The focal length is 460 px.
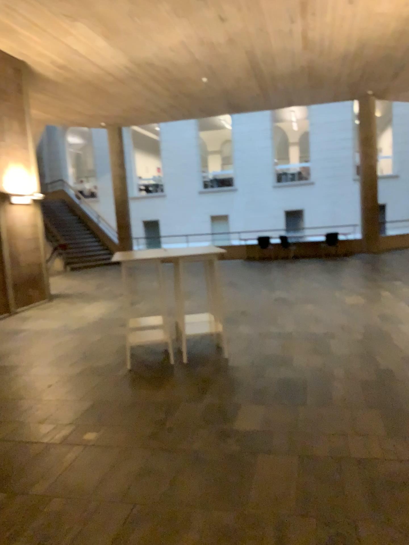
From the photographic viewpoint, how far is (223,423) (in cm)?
342

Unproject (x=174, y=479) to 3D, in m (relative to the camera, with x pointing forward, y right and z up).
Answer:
(2.74, -0.18, -1.24)

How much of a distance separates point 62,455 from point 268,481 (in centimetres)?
142

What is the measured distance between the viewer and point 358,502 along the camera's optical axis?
2.43 m

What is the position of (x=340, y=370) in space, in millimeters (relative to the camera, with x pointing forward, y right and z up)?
(4320, 1275, -937)

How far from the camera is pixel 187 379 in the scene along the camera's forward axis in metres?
4.37

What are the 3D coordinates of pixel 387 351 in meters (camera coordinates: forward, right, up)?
(4.73, 1.88, -0.83)

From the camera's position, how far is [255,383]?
416cm

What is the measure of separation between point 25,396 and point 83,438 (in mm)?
1187

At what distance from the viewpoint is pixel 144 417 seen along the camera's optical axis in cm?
362

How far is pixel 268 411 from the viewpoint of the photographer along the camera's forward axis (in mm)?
3572

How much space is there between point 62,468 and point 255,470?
1249mm

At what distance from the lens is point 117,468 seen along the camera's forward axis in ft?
9.56

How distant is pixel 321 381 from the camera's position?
161 inches

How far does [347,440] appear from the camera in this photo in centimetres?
305
